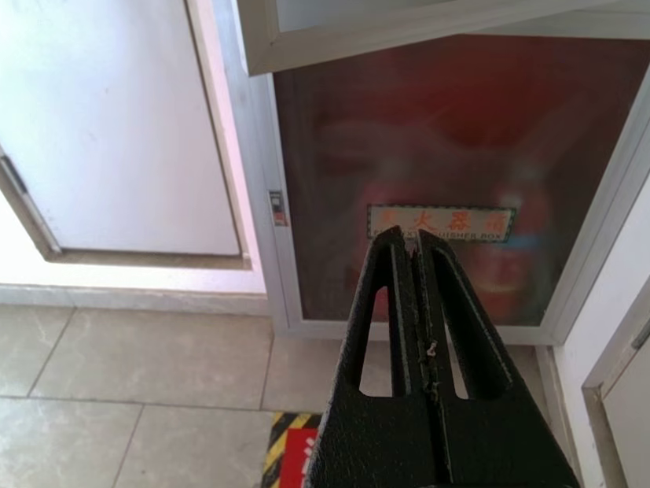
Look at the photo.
What's the camera's distance to the surface at [284, 375]? Reply in plain English.
=> The surface at [284, 375] sits 53in from the camera.
Is the surface at [60, 298] further back in the scene than the surface at [596, 35]? True or false?
=> True
How much further from the camera does the surface at [2, 329] appear to be than the surface at [608, 370]? Reply in plain English.
=> Relative to the surface at [608, 370], the surface at [2, 329] is further back by 22in.
From this vantage point, how far off is the surface at [406, 146]? Reply in plain English.
=> From the viewpoint of this photo, the surface at [406, 146] is 33in away.
How long would a straight line from the surface at [406, 146] to the surface at [284, 375] be? Reply in plain English.
=> The distance from the surface at [406, 146] to the surface at [284, 375] is 29in.
20in: is the surface at [474, 180] farther than that from the camera? True or false?
=> True
What's the as-the-crow-flies distance from the surface at [474, 180] to the surface at [608, 370]? Reply in plain English.
=> A straight line from the surface at [474, 180] to the surface at [608, 370] would be 18in long.
